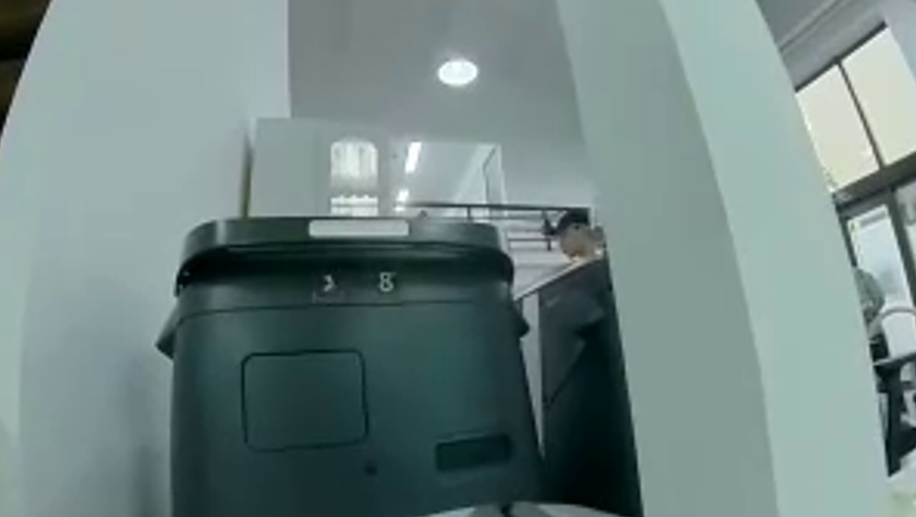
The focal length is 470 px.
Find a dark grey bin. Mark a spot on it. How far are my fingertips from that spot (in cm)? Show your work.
Where the fingertips would meet: pixel (521, 500), depth ≈ 11.0 cm
Dark grey bin: pixel (348, 397), depth ≈ 58.1 cm
Forward = object depth − fingertip depth = 58.1 − 11.0 = 47.1 cm
Right of the fingertips ≈ -19.0 cm
Down from the fingertips ≈ 9.2 cm
Straight-line distance = √(forward² + right² + down²) = √(47.1² + (-19.0)² + 9.2²) = 51.6 cm
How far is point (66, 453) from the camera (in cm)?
46.7
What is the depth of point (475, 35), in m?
5.066
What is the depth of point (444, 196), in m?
5.984
